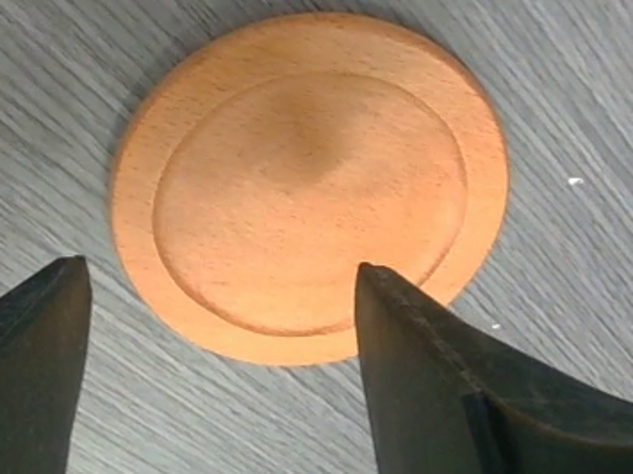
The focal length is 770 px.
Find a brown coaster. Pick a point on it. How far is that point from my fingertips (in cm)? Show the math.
Where the fingertips would meet: pixel (216, 280), depth ≈ 14.9 cm
Brown coaster: pixel (309, 164), depth ≈ 16.6 cm
Forward = object depth - fingertip depth = 16.6 - 14.9 = 1.7 cm
Right of the fingertips ≈ 2.0 cm
Down from the fingertips ≈ -2.3 cm
Straight-line distance = sqrt(forward^2 + right^2 + down^2) = sqrt(1.7^2 + 2.0^2 + (-2.3)^2) = 3.5 cm
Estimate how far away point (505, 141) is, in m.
0.17
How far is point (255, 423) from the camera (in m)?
0.21
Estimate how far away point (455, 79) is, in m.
0.16
